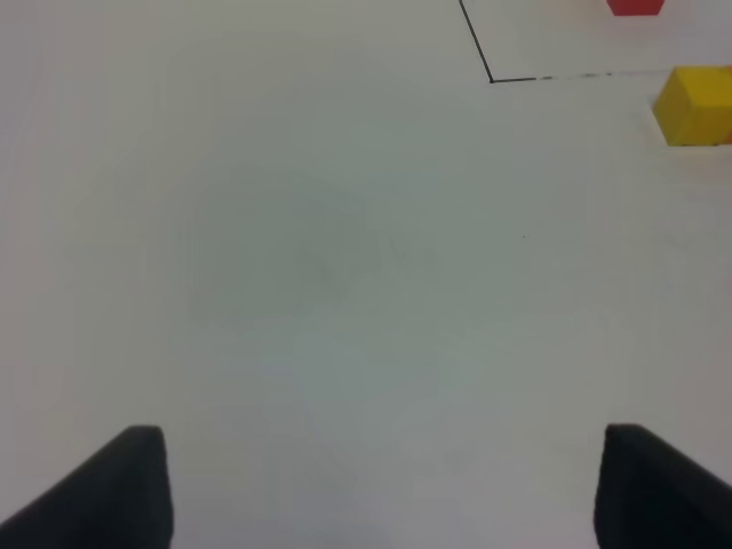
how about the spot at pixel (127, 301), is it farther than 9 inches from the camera yes
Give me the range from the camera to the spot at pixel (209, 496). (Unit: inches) 13.0 inches
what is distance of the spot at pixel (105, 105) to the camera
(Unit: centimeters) 47.6 centimeters
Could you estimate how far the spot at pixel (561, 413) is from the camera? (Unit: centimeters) 36.9 centimeters
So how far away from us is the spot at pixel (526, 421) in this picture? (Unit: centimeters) 36.5 centimeters
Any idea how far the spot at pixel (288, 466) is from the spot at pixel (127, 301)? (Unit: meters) 0.133 meters
